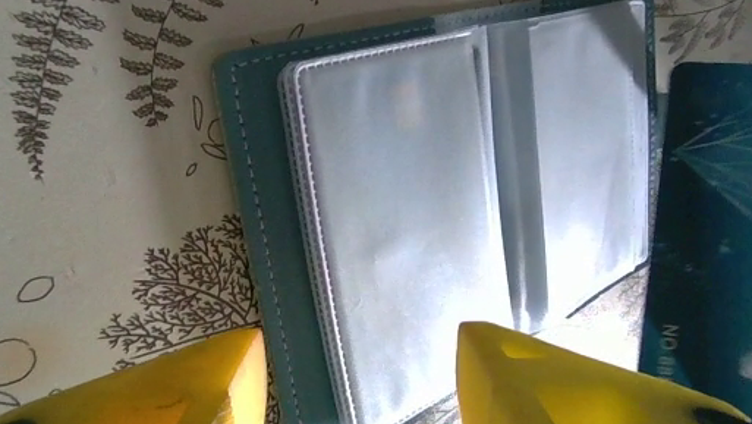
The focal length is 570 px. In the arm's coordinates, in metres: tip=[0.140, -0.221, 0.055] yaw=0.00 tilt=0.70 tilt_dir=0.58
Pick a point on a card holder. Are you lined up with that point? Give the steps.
Card holder: at (449, 217)
Spot straight below the gripper: (260, 291)
Offset right in the picture ≈ 0.049 m
Offset up in the picture ≈ 0.011 m
Picture right, in the arm's axes = (cos(yaw), sin(yaw)) = (cos(0.00), sin(0.00)) = (1.000, 0.000)
Picture up, in the arm's axes = (-sin(yaw), cos(yaw)) = (0.000, 1.000)
Move = offset right × picture right + offset up × picture up = 0.049 × (1.000, 0.000) + 0.011 × (0.000, 1.000) = (0.049, 0.011) m
Target = tip + move = (0.140, -0.221) + (0.049, 0.011) = (0.189, -0.210) m
Length of the move = √(0.049² + 0.011²) = 0.050 m
Lined up (within 0.02 m)? 0.050 ≥ 0.02, so no
